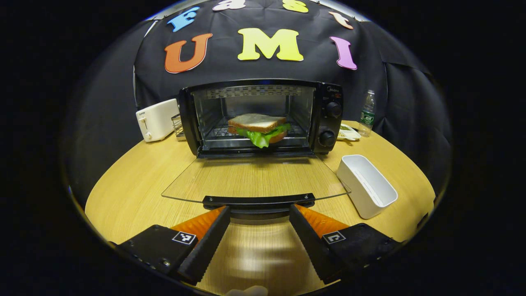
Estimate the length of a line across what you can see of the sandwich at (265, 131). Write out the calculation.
Physical size ≈ 13.1 cm
Edge pixels: (228, 126), (286, 134)
Apparent size = √((286 - 228)² + (134 - 126)²) = 59 px
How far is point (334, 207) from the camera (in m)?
0.18
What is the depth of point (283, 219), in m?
0.17
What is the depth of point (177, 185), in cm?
22.7
